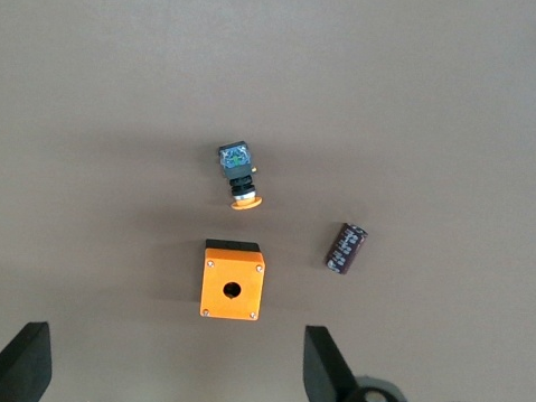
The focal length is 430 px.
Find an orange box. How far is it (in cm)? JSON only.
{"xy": [233, 280], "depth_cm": 52.0}
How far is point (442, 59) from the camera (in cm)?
51.5
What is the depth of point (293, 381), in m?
0.625
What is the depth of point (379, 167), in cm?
54.7
